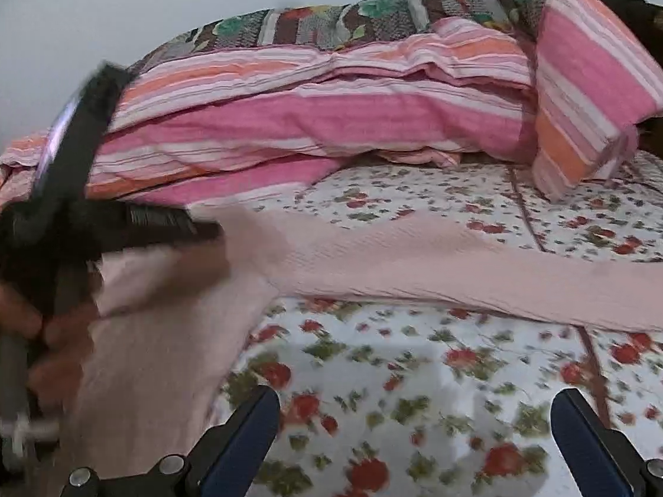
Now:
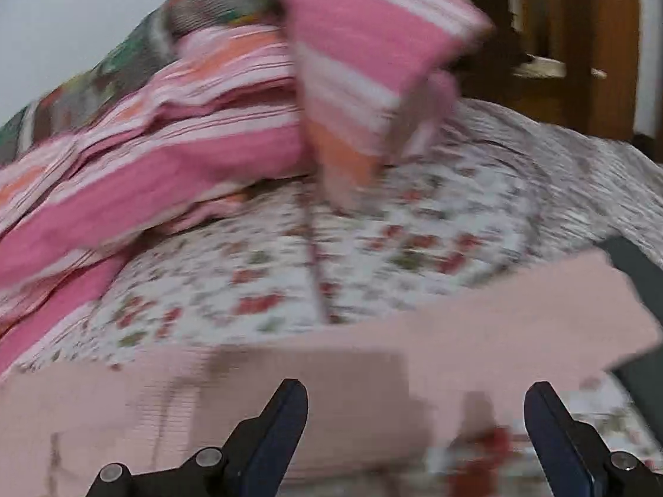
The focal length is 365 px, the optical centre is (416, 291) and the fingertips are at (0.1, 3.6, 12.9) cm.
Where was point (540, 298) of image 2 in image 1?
out of view
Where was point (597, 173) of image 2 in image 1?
out of view
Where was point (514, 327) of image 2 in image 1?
[656, 289]
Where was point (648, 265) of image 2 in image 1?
out of view
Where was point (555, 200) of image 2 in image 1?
out of view
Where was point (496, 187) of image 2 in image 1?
[654, 217]
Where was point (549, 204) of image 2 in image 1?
out of view
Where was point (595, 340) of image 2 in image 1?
out of view
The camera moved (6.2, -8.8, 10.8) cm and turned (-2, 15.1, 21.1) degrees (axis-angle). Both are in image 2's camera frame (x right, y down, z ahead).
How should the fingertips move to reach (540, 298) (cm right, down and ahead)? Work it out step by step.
Same point in image 1: out of view, so can't triangulate
Depth by eye ≈ 19.7 cm
Right of the camera ≈ 7.0 cm
Down from the camera ≈ 0.4 cm
Offset = (right, down, depth) - fingertips = (7.0, 0.4, 19.7) - (0.1, 3.6, 12.9) = (6.9, -3.2, 6.8) cm
Between the fingers? no
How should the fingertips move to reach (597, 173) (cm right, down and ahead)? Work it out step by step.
Same point in image 1: out of view, so can't triangulate
Depth by eye ≈ 27.4 cm
Right of the camera ≈ 15.5 cm
Down from the camera ≈ -10.2 cm
Offset = (right, down, depth) - fingertips = (15.5, -10.2, 27.4) - (0.1, 3.6, 12.9) = (15.4, -13.8, 14.5) cm
Between the fingers? no
